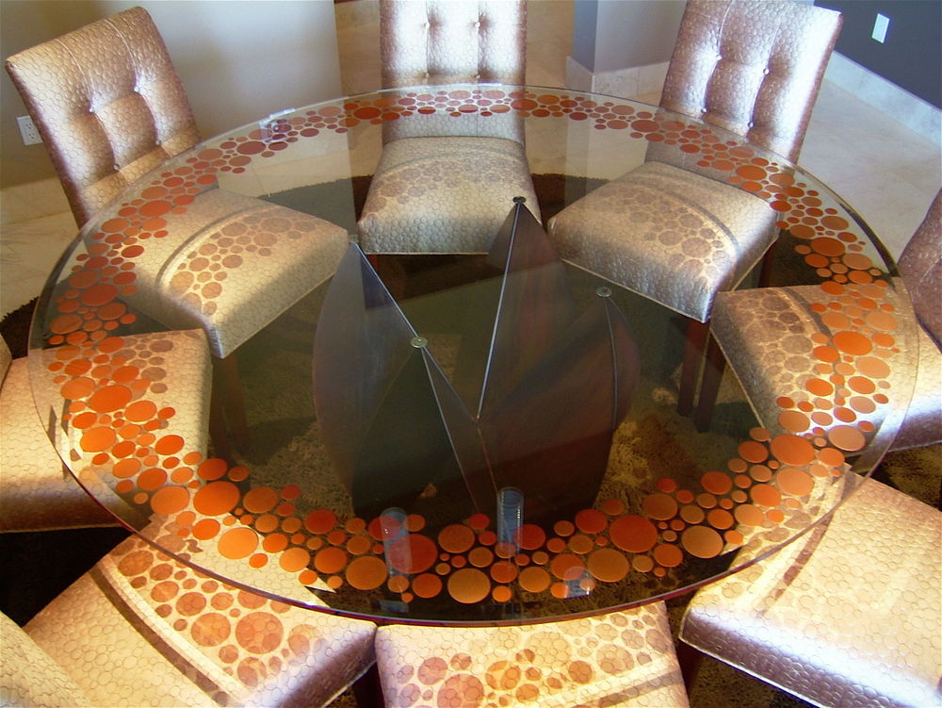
i need the depth for the chair leg seen at x=230, y=400
(in m) Close to 2.98 m.
So how far away from us is the chair seat cushion seen at x=234, y=265 in this picture (m)? Depth: 3.33 m.
Estimate the distance from the camera to pixel x=398, y=546. (in m) 2.61 m, roughly.
Would you say pixel x=797, y=194 is behind pixel x=543, y=387, depth-wise, from the camera's view? Reply YES or NO. YES.
How much is the distance from the chair seat cushion seen at x=234, y=265 to pixel x=543, y=387 (m)? Just about 0.94 m.
does pixel x=606, y=187 exceed 8 m in distance from the camera
Reply YES or NO. NO.
What is the direct line distance between pixel x=797, y=194 and the chair leg seen at x=230, y=400 (m)? Straight line: 1.67 m.
I'm wondering how far pixel x=606, y=187 is from pixel x=398, y=546. (in m) Somewhere around 1.55 m.
